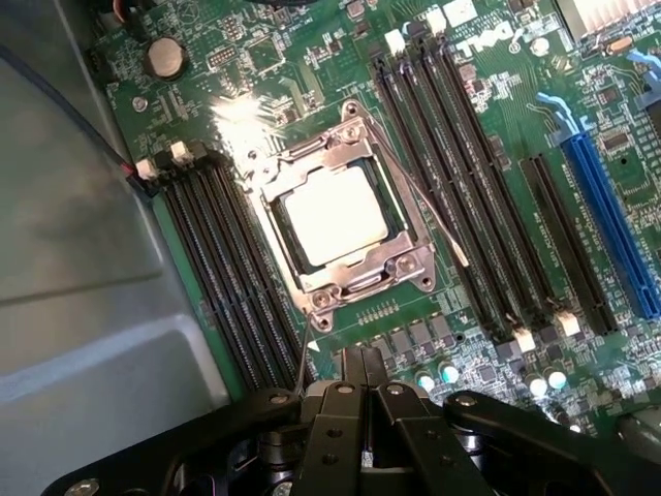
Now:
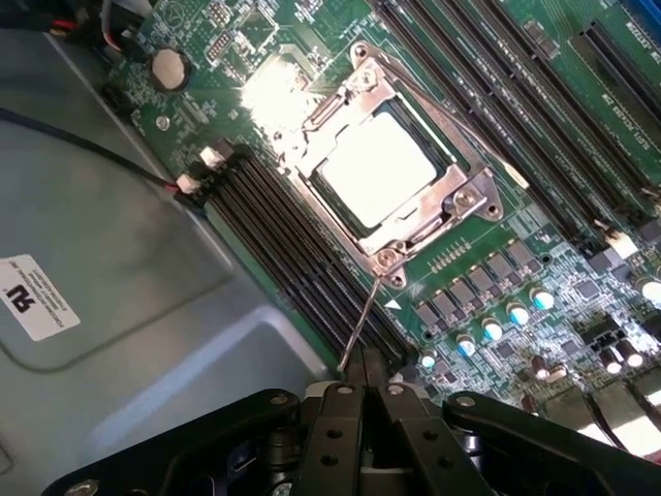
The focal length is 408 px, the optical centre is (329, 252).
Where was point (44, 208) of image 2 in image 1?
out of view
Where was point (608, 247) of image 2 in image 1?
[513, 339]
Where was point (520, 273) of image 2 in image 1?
[435, 344]
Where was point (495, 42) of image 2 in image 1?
[464, 142]
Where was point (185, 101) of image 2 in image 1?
[170, 92]
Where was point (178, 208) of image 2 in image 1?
[126, 190]
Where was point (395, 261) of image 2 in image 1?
[327, 304]
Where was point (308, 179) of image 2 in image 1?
[269, 203]
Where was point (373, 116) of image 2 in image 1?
[347, 167]
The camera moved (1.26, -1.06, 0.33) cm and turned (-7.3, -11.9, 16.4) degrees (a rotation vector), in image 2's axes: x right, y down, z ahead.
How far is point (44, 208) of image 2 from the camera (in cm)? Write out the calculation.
Match in image 1: out of view, so can't triangulate
Depth by eye ≈ 15.5 cm
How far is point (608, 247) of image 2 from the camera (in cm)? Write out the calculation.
Match in image 1: (513, 339)
Lens distortion: small
With the camera's turn undone = (513, 339) rotated by (7.3, 11.9, -16.4) degrees = (636, 219)
Shift in x = 636 − 608 = 28 px
Pixels from centre = 636 − 329 = 307 px
Depth = (focal length × move right − pixels from centre × move ahead) ÷ shift = (408 × 1.26 − 307 × 0.33) ÷ 28 = (514.08 − 101.31) ÷ 28 = 412.77 ÷ 28 = 14.7 cm
